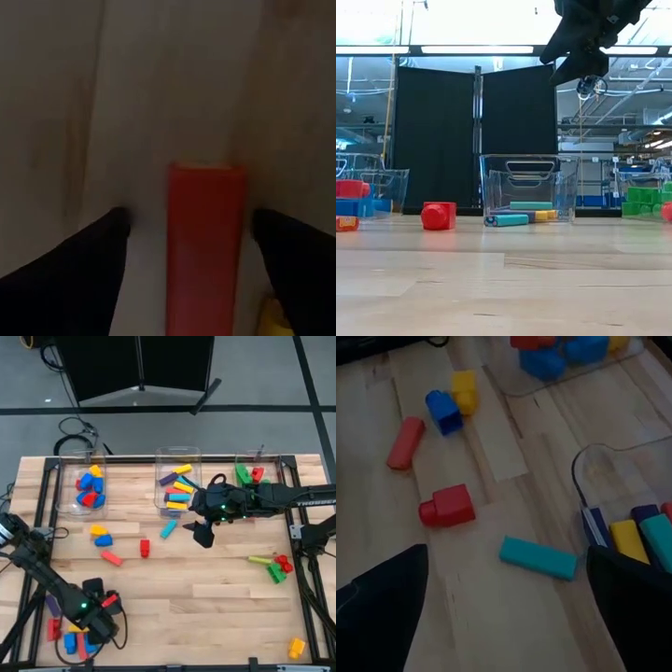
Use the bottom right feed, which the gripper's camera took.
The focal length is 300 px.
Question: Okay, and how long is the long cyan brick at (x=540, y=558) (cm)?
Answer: roughly 7.6cm

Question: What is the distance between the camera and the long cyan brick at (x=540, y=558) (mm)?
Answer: roughly 304mm

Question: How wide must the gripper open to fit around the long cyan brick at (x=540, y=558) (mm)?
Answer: roughly 26mm

